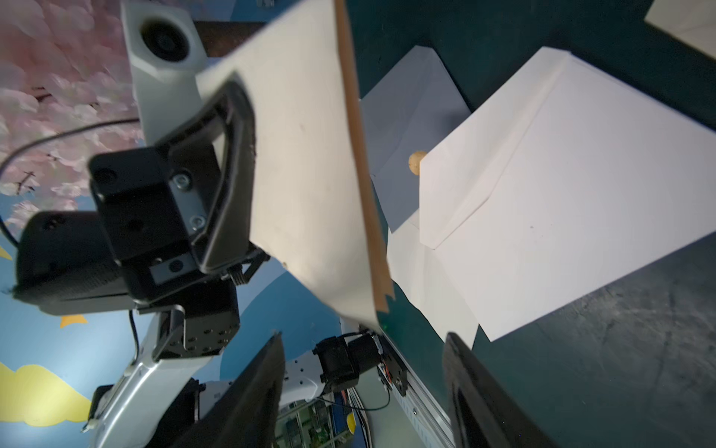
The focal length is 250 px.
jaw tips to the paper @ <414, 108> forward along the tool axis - 252 millimeters
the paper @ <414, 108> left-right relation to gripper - Right
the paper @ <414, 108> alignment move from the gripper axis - Right by 63 millimeters; up by 55 millimeters
